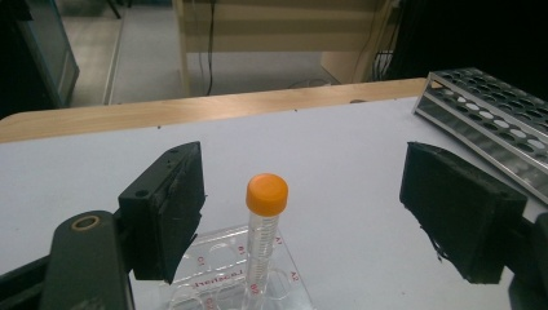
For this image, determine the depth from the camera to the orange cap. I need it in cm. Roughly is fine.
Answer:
14
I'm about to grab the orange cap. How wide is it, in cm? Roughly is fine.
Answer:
2
